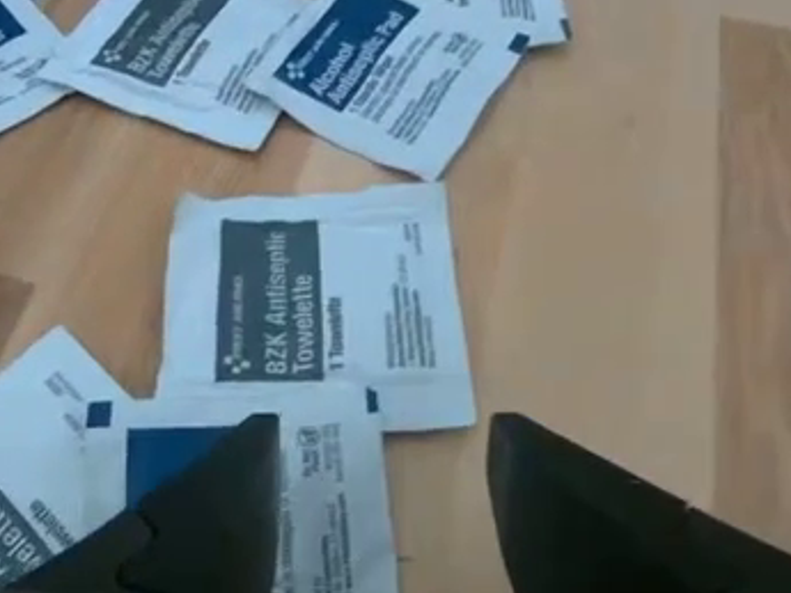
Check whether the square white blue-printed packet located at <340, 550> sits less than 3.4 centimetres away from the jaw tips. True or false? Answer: True.
